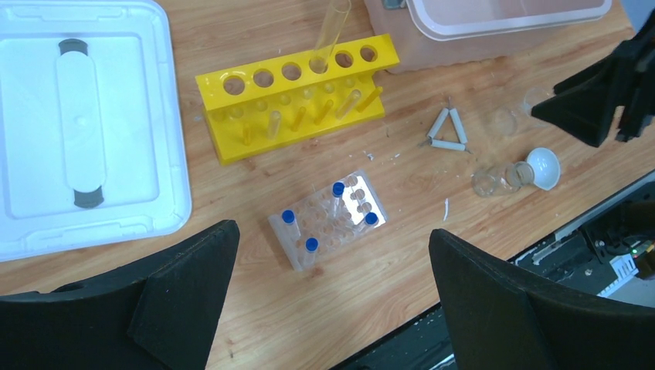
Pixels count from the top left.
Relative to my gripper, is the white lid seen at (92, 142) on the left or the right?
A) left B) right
A
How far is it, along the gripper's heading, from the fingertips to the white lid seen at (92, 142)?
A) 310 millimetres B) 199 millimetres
B
